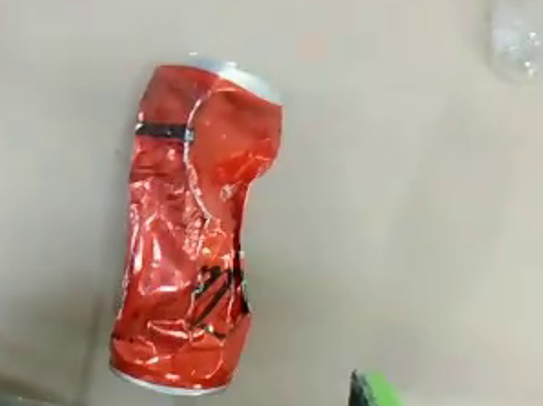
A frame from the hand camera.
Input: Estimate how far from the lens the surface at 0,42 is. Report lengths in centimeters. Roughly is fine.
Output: About 26 cm.
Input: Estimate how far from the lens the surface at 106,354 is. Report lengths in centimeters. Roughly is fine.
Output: About 28 cm.
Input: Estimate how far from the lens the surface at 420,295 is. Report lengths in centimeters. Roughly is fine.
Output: About 32 cm.
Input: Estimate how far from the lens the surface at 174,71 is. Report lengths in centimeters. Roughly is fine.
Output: About 24 cm.
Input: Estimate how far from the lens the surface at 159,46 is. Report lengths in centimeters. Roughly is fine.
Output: About 28 cm.
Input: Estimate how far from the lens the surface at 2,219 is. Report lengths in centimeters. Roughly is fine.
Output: About 26 cm.
